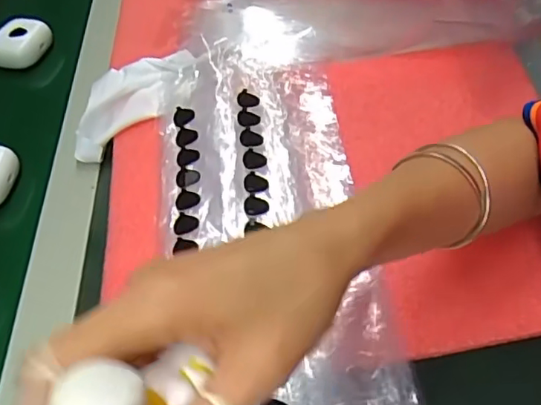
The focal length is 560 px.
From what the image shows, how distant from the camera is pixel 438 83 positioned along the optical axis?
1.488 ft

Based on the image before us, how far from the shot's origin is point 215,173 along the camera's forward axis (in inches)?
16.08

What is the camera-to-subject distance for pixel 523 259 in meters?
0.35

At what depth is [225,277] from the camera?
18.9cm

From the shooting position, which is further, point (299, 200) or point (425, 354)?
point (299, 200)

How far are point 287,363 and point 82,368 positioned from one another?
62mm

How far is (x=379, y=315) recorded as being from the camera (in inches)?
13.53

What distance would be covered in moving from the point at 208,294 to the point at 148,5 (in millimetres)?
494

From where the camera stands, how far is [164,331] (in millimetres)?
180

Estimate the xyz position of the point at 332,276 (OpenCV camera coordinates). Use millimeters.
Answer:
(23, 26, 199)

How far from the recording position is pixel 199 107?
44.3cm

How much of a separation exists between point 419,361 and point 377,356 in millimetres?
26

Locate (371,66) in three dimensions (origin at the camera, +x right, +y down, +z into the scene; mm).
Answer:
(88, -119, 472)

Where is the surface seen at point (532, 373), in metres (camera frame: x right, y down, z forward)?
(0.155, 0.101, 0.318)

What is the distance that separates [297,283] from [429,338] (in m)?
0.18

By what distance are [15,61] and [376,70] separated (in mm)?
342

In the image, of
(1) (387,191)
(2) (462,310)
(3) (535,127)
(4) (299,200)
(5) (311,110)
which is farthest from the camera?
(5) (311,110)

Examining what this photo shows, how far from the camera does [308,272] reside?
19.6 centimetres

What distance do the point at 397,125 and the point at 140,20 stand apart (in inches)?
12.39

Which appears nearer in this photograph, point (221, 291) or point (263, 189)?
point (221, 291)

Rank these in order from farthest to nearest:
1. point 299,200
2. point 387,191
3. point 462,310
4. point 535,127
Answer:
point 299,200 → point 462,310 → point 535,127 → point 387,191

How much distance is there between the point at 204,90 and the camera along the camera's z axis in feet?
1.48

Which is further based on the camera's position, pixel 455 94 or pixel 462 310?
pixel 455 94
